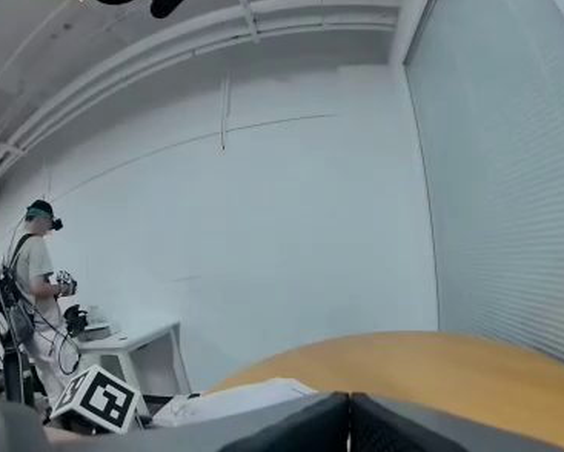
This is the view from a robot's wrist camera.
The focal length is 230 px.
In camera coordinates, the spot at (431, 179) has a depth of 48.0 inches.
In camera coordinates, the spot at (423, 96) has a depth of 48.2 inches.
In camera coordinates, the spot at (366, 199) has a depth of 64.1 inches.
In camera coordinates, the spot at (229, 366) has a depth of 66.4 inches.
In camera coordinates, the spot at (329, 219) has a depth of 65.7 inches.
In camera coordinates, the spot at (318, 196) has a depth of 67.7 inches.
